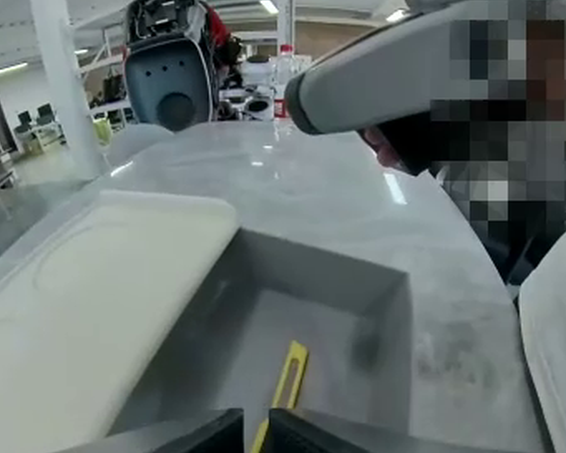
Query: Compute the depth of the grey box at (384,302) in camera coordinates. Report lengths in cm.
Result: 17.8 centimetres
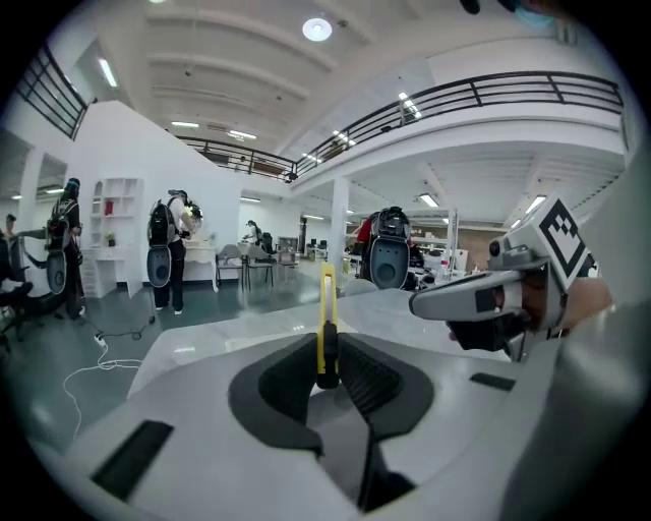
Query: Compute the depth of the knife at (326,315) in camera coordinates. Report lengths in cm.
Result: 11.3 centimetres
